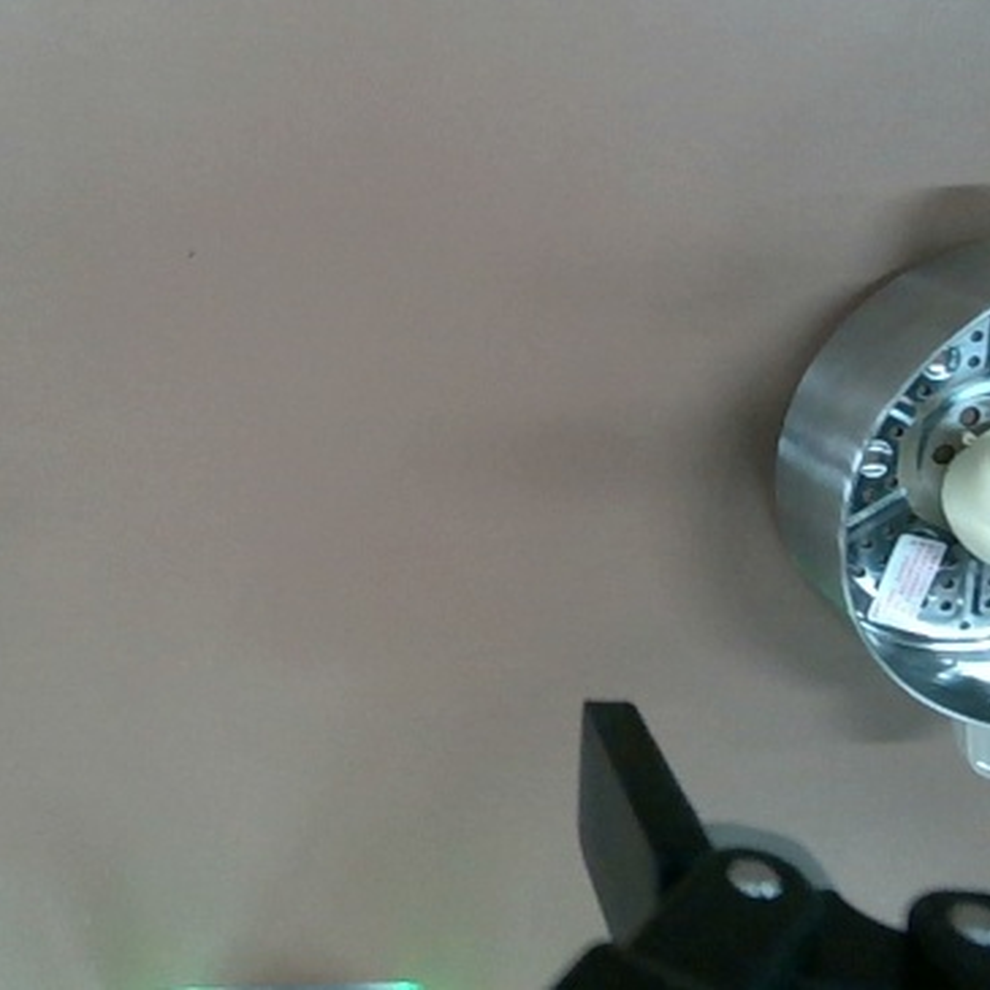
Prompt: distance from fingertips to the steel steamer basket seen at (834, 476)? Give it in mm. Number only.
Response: 407

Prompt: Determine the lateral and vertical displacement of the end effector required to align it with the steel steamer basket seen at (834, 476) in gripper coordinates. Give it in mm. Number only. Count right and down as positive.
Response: [242, 41]

